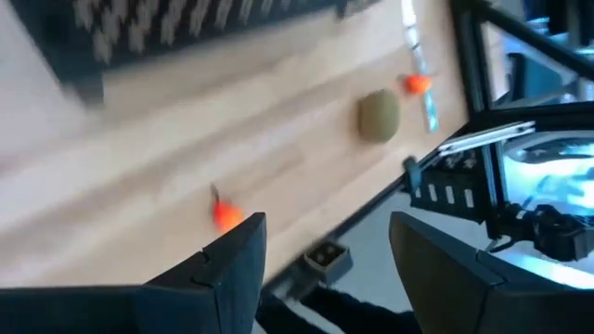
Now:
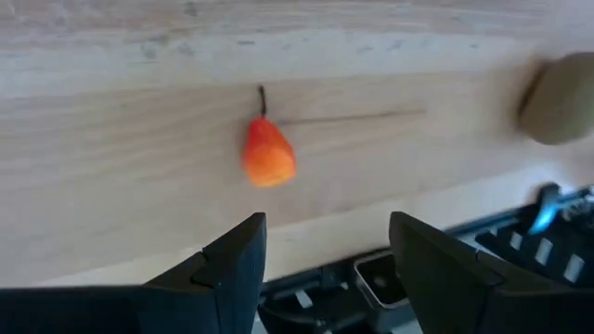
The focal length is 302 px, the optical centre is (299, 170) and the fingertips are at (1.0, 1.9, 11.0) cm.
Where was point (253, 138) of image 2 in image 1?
[218, 210]
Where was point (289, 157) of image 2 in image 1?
[239, 210]
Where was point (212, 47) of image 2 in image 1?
[182, 178]
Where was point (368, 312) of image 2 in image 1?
[320, 276]
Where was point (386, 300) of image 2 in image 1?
[325, 264]
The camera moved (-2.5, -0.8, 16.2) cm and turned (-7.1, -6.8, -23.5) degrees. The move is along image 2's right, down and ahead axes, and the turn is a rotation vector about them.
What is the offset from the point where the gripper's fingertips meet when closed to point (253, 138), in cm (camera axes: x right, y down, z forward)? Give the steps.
In image 1: (218, 210)
Lens distortion: small
Without the rotation = (218, 210) rotated by (7.1, 6.8, 23.5) degrees = (253, 145)
Disparity in y = 145 - 138 = 7 px, too small to triangulate
Depth ≈ 16.4 cm
Right of the camera = (x - centre x) × depth / focal length = (253 - 299) × 16.4 / 302 = -2.5 cm
Down from the camera = (y - centre y) × depth / focal length = (138 - 170) × 16.4 / 302 = -1.7 cm
From the fingertips = (right, down, depth) - fingertips = (-2.5, -1.7, 16.4) - (1.0, 1.9, 11.0) = (-3.5, -3.6, 5.4) cm
Would closing now pinch that exact spot? no
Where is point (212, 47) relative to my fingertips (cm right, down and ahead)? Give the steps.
In image 1: (182, 178)
Lens distortion: small
Without the rotation = (182, 178) rotated by (7.1, 6.8, 23.5) degrees = (233, 103)
Disparity in y = 103 - 47 = 56 px
Pixels from centre = 103 - 170 = -67 px
Depth = (focal length × move down - pixels from centre × move ahead) / disparity = (302 × (-0.8) - (-67) × 16.2) / 56 = (-241.6 - (-1085.4)) / 56 = 843.8 / 56 = 15.1 cm
Right of the camera = (x - centre x) × depth / focal length = (212 - 299) × 15.1 / 302 = -4.4 cm
Down from the camera = (y - centre y) × depth / focal length = (47 - 170) × 15.1 / 302 = -6.1 cm
From the fingertips = (right, down, depth) - fingertips = (-4.4, -6.1, 15.1) - (1.0, 1.9, 11.0) = (-5.4, -8.0, 4.1) cm
Would closing now pinch that exact spot? no
